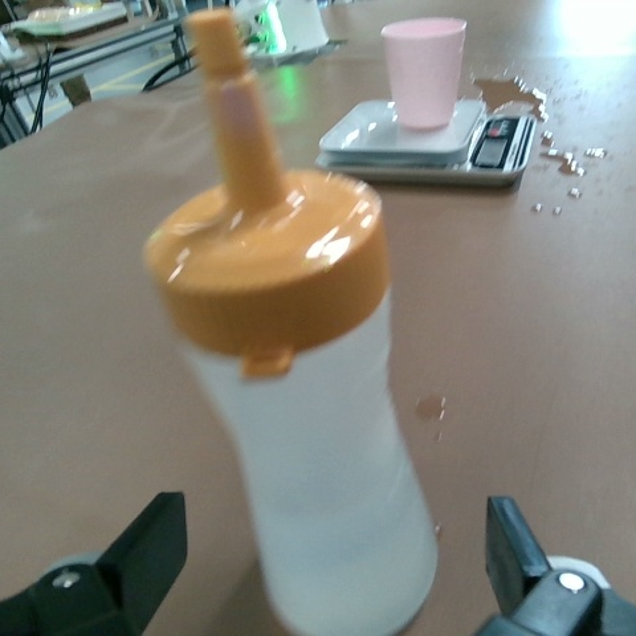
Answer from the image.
Relative to my gripper, is the tapered nozzle at (x=232, y=100) on the left or the right?
left

Going by the picture from the wrist, should the gripper shift up or shift down to point at the tapered nozzle at (x=232, y=100)?
up

